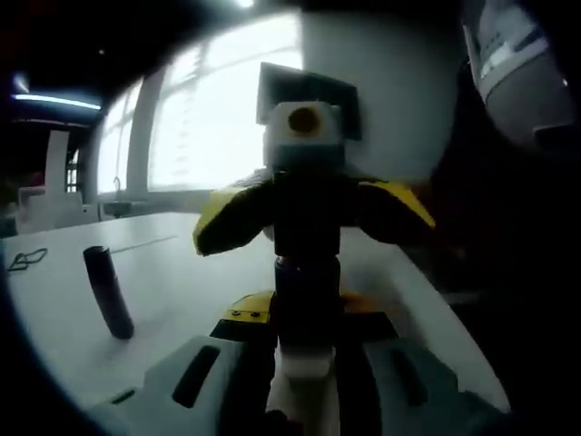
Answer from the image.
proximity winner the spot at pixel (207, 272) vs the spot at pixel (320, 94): The spot at pixel (207, 272)
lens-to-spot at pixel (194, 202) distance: 60.9 inches
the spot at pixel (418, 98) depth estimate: 38.8 inches
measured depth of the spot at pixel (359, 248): 15.7 inches
